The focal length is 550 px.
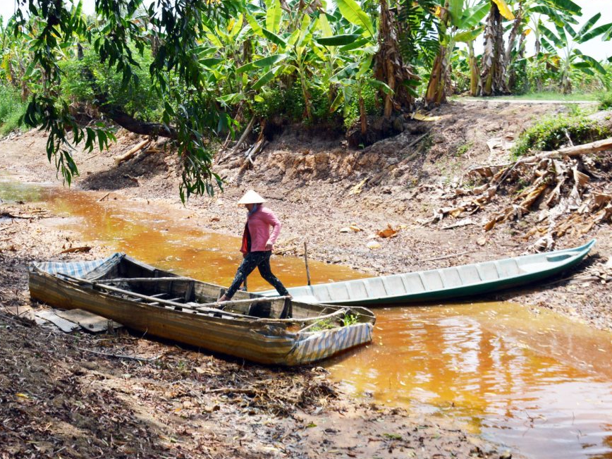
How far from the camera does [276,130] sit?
2004cm

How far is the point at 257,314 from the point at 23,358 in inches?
130

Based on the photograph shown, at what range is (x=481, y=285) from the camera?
9485mm

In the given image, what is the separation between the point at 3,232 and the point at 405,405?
1075cm

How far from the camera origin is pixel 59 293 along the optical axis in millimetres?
7977

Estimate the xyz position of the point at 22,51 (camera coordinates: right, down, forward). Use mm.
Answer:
(-15744, -9891, 29808)

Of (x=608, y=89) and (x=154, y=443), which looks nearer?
(x=154, y=443)

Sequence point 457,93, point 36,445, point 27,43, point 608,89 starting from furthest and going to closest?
1. point 27,43
2. point 457,93
3. point 608,89
4. point 36,445

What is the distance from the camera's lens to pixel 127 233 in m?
14.4

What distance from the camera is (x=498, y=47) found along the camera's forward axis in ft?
60.9

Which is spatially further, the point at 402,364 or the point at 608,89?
the point at 608,89

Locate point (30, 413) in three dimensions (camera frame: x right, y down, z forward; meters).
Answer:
(-2.07, 1.39, 4.03)

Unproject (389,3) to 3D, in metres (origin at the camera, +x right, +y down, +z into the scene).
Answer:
(2.16, -5.91, 14.69)

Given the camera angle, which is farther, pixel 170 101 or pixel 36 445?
pixel 170 101

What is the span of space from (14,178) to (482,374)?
2205 cm

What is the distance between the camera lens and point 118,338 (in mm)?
7274

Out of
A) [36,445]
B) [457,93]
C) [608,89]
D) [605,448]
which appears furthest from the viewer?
[457,93]

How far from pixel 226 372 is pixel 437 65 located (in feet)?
43.3

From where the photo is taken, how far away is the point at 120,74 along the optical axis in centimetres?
1963

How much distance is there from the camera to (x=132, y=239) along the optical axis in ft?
45.1

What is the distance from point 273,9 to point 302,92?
142 inches

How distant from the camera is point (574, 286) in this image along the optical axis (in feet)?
31.2

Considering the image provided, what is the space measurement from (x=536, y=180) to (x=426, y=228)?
2512mm
